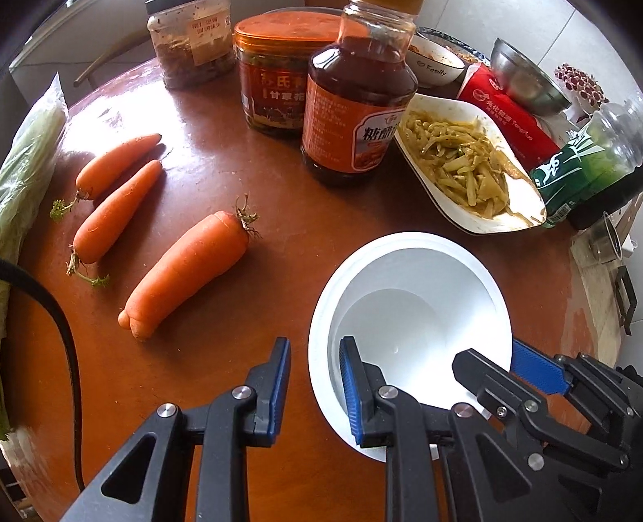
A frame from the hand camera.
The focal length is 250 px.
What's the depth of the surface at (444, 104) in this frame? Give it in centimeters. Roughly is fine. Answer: About 21cm from the camera.
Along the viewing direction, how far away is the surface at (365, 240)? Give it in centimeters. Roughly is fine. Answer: Roughly 17cm.
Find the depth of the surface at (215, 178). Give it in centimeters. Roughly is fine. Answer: I'd say 18cm.
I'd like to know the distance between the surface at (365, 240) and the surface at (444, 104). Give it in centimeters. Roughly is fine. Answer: Somewhere around 19cm.
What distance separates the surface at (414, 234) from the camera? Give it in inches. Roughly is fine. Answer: It's 5in away.
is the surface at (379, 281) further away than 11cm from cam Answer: Yep.
